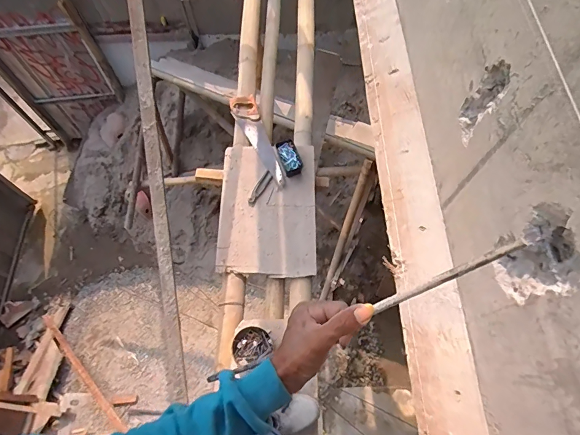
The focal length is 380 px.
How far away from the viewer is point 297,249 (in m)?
1.413

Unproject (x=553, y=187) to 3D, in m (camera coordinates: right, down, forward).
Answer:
(0.275, -0.031, 0.394)

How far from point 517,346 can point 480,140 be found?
27.5cm

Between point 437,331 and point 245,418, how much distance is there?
14.26 inches

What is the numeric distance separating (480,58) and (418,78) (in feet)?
0.773

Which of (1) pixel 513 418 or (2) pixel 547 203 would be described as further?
(1) pixel 513 418

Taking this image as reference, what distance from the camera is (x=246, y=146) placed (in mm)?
1561

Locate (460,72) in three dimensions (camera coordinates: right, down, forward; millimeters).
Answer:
(262, -223, 579)

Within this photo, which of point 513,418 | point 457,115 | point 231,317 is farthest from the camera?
point 231,317

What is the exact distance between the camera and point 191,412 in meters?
0.372

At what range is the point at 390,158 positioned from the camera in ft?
2.433

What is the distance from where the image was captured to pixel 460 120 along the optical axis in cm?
58.4

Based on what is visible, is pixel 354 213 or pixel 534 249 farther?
pixel 354 213

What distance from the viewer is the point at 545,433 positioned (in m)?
0.409

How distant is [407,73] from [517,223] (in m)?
0.455

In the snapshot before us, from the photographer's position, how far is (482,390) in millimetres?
538

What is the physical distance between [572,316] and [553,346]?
1.82 inches

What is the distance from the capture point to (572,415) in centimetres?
36.9

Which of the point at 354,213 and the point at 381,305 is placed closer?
the point at 381,305

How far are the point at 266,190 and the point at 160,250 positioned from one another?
0.576m

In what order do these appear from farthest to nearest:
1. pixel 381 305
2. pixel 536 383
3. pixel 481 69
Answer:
pixel 481 69 → pixel 536 383 → pixel 381 305

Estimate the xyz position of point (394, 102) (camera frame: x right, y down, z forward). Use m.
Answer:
(0.214, -0.236, 0.773)

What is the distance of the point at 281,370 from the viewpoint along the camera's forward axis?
0.388 m
